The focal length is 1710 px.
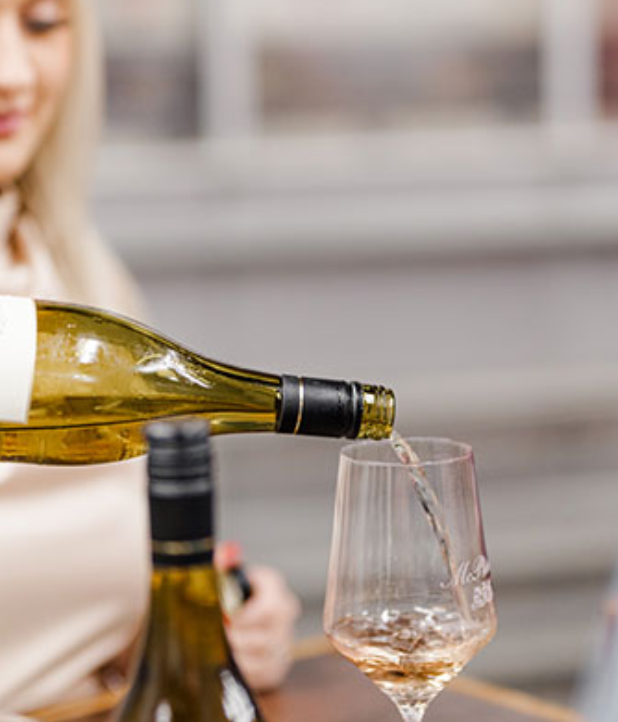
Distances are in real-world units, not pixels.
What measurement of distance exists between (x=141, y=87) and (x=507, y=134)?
0.63 metres

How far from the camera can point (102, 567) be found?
1.51 metres

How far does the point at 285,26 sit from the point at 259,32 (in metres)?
0.04

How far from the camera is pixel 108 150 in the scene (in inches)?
111

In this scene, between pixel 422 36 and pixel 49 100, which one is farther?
pixel 422 36

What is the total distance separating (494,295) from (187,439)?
237 centimetres

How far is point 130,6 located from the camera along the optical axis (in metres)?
2.76

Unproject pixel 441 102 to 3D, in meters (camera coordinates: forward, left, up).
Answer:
(2.88, -0.22, 0.43)

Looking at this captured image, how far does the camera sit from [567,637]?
292cm

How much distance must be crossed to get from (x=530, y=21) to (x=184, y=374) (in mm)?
1902

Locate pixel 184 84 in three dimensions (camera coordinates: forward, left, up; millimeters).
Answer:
(2842, 206, 456)

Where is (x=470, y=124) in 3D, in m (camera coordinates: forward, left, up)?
(2.91, -0.28, 0.40)

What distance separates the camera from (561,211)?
293 cm

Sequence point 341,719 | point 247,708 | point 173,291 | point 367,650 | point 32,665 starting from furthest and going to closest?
1. point 173,291
2. point 32,665
3. point 341,719
4. point 367,650
5. point 247,708

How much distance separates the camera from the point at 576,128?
295cm

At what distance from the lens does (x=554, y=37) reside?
9.55 ft

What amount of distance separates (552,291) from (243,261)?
54 centimetres

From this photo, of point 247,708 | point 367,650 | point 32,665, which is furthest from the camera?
point 32,665

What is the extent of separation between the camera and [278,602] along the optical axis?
54.1 inches

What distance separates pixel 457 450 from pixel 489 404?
1.96 meters

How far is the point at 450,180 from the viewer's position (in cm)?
288

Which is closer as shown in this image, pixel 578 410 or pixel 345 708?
pixel 345 708
